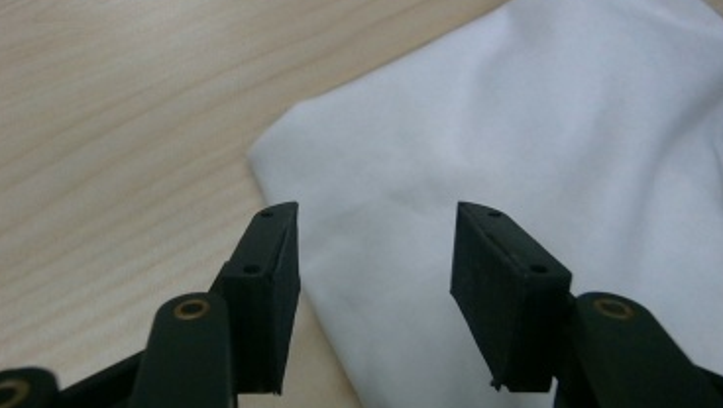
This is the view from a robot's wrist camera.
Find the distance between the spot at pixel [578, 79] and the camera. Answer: About 17.0 cm
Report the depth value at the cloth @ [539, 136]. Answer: About 16.2 cm
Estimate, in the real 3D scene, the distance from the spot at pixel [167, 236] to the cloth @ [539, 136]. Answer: About 14.0 cm
